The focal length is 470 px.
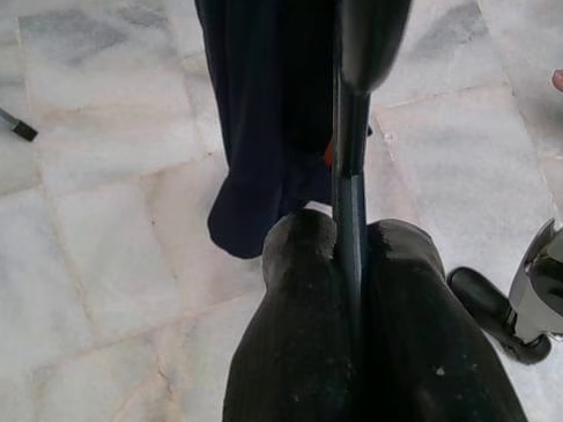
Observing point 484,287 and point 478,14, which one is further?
point 478,14

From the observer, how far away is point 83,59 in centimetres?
85.5

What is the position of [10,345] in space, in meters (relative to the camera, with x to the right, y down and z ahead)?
(-0.407, 0.203, 0.729)

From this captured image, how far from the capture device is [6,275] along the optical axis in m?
0.75

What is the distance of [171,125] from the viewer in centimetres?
82.0

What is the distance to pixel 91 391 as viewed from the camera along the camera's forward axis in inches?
28.15

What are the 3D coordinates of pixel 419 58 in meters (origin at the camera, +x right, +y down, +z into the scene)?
(0.259, -0.286, 0.863)

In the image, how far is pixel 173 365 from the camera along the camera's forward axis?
0.73m

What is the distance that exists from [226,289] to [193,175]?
0.20 meters

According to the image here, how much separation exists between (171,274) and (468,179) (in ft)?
1.73

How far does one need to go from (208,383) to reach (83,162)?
415 millimetres

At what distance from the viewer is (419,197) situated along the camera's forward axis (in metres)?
0.79

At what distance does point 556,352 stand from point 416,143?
415 millimetres

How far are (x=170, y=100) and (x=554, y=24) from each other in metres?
0.76

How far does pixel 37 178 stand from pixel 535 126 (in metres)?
0.88

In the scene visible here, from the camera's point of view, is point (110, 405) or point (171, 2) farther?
point (171, 2)

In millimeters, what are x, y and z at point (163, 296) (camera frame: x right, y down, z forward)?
(-183, 135, 748)

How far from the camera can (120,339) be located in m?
0.73

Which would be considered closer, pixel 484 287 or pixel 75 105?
pixel 484 287

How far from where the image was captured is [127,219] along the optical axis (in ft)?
2.55

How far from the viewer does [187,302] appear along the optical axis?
74.7 cm
